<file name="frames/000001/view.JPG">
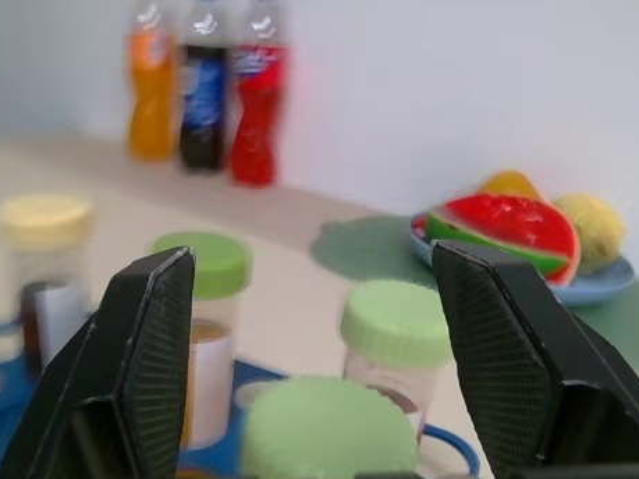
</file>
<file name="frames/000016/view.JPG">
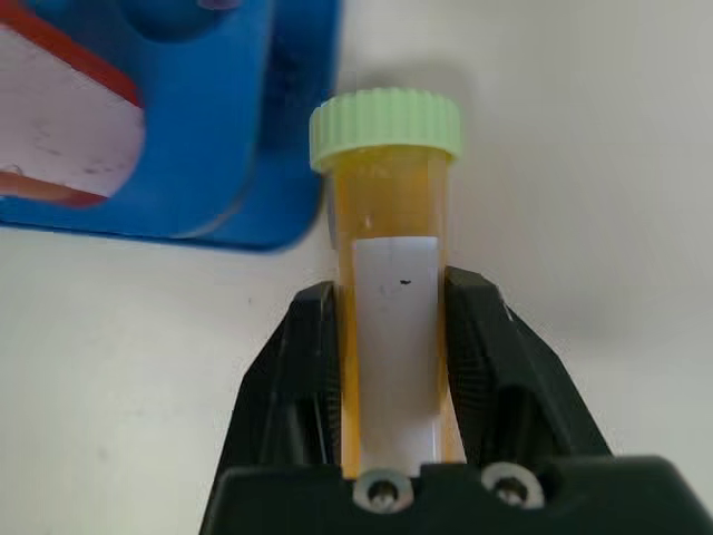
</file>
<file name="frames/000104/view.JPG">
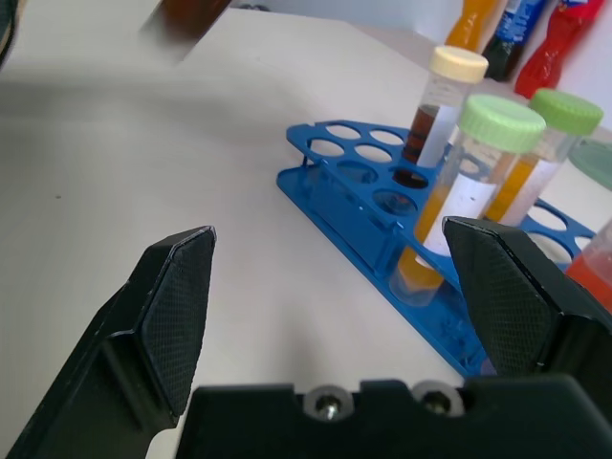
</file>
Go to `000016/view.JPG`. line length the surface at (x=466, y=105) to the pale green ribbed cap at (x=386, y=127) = 0.035m
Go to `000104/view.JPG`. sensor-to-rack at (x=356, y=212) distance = 0.236m
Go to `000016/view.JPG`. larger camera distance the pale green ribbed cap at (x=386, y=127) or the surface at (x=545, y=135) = The surface at (x=545, y=135)
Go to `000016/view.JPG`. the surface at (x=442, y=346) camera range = 0.092m
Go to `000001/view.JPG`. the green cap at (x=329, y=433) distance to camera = 0.099m
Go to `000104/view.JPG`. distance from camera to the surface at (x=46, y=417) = 0.051m
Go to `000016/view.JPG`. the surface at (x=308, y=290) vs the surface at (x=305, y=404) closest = The surface at (x=305, y=404)
